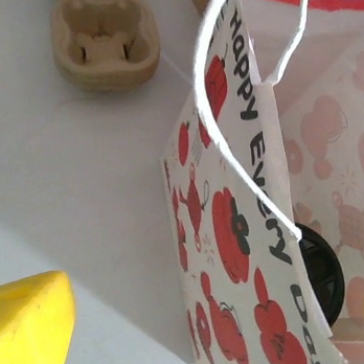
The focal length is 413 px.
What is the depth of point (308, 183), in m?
0.388
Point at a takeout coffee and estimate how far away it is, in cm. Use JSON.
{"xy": [321, 270], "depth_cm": 30.6}
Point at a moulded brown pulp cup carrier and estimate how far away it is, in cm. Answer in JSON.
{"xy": [99, 4], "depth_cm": 43.2}
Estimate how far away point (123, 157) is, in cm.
43.7
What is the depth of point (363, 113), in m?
0.309
